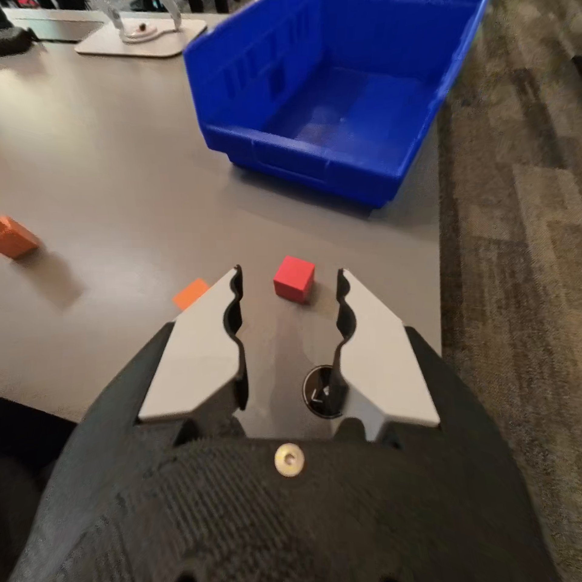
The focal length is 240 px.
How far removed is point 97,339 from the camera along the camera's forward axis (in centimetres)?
19.9

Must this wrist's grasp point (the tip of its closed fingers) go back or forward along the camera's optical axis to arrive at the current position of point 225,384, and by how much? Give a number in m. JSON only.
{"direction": "back", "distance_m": 0.084}

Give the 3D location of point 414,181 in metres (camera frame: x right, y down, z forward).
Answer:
(0.134, -0.119, 0.264)

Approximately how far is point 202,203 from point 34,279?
17.2 centimetres

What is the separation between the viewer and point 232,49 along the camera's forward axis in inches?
9.56

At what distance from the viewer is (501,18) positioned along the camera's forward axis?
1.987m

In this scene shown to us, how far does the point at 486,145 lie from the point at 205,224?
1.650 meters

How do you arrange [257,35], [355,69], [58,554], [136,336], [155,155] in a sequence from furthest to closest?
[355,69] > [155,155] > [257,35] > [136,336] > [58,554]

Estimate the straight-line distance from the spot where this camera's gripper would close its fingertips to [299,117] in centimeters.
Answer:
28.0

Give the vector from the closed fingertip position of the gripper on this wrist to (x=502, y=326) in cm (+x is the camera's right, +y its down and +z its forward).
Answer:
(72.2, 13.7, 68.2)

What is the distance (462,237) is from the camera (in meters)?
1.014

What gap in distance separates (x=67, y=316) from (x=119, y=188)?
0.521 ft

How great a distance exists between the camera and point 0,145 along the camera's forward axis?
33.7 centimetres

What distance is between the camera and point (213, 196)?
269 millimetres

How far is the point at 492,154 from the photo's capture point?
48.65 inches

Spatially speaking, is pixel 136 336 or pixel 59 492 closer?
pixel 59 492

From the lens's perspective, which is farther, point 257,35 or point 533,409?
point 533,409

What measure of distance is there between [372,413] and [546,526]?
98.2 cm

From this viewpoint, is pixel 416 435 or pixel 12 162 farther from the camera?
pixel 12 162

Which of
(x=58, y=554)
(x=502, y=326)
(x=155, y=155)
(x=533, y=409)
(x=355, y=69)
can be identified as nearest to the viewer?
(x=58, y=554)

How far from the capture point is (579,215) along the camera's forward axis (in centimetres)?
102.9

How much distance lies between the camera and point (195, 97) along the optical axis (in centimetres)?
22.7

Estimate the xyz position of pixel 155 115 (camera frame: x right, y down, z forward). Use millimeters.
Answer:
(-197, -255, 354)

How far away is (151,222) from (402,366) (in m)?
0.273

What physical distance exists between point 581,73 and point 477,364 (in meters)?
2.134

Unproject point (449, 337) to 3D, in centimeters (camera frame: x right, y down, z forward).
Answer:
(53.9, 15.8, 83.0)

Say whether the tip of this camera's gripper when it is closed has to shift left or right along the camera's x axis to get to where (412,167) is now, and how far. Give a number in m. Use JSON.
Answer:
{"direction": "right", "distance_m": 0.136}
